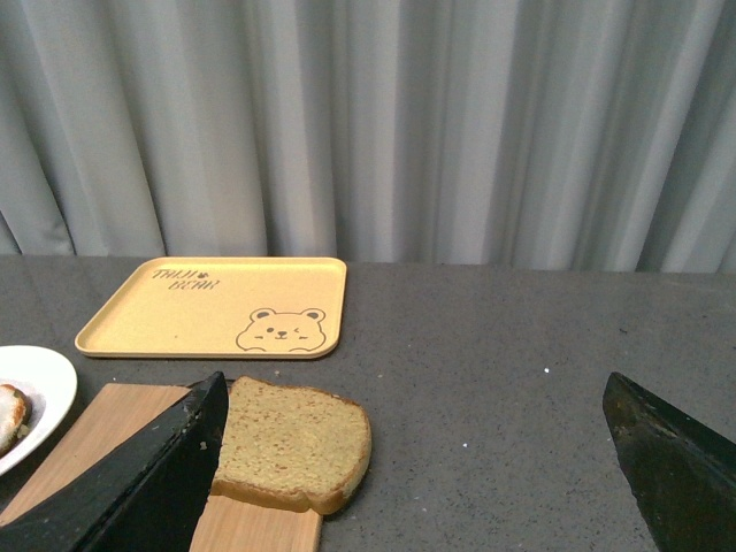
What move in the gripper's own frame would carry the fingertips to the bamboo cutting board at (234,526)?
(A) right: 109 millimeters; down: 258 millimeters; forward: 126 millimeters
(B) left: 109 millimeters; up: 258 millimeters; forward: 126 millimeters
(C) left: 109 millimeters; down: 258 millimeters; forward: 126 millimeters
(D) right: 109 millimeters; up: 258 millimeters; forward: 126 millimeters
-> C
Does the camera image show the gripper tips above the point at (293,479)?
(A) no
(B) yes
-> B
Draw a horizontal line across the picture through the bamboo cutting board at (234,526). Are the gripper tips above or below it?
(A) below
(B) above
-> B
